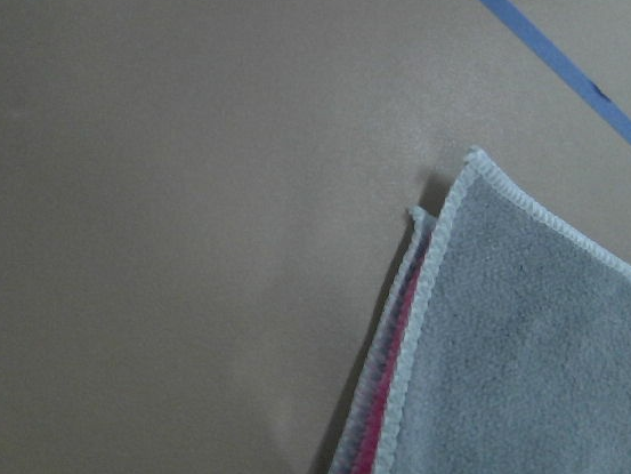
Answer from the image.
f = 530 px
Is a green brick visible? No.
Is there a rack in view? No.
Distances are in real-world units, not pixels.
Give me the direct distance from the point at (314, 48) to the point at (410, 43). Straight line: 38 mm.
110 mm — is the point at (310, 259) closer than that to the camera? No.
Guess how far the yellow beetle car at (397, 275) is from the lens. I can't see the yellow beetle car here.
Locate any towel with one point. (545, 377)
